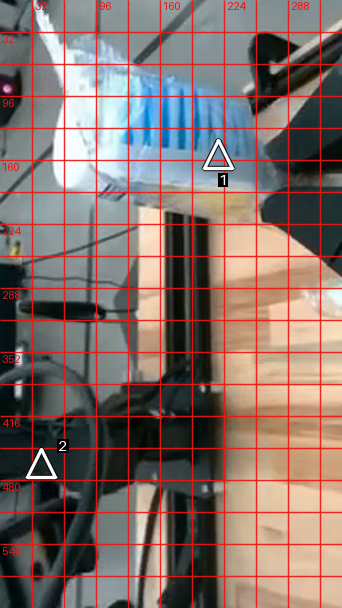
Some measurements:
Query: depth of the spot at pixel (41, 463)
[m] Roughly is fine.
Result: 0.55 meters.
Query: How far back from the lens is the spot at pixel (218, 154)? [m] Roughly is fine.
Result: 0.09 meters.
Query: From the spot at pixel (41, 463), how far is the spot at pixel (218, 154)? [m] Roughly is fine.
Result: 0.52 meters.
